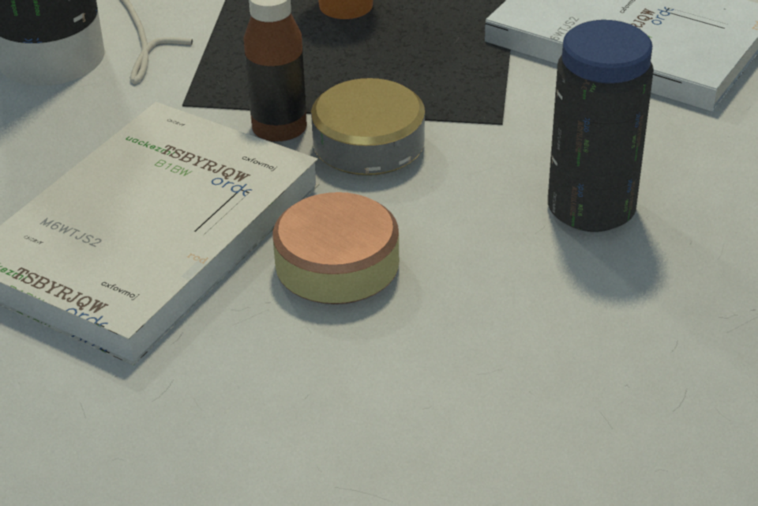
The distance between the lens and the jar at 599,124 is 37.0 inches.
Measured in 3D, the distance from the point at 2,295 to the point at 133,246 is 3.6 inches.
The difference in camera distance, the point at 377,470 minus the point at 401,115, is -8.5 inches.
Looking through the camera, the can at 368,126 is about 41.2 inches away.
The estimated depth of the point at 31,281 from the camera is 37.0 inches.
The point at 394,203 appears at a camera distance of 40.8 inches.
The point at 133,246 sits 38.1 inches from the camera.
